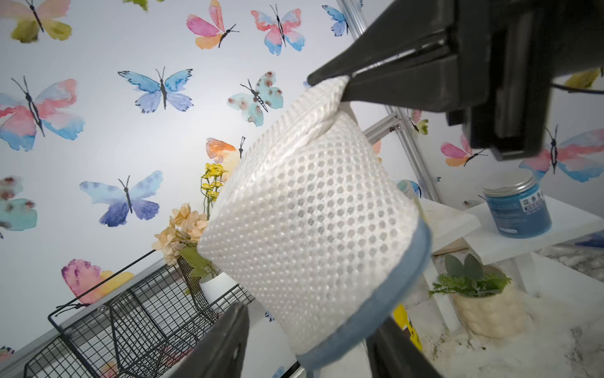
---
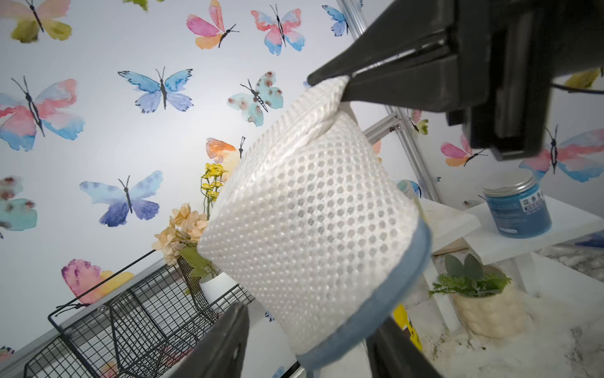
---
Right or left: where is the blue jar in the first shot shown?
right

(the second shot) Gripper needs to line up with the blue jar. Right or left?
right

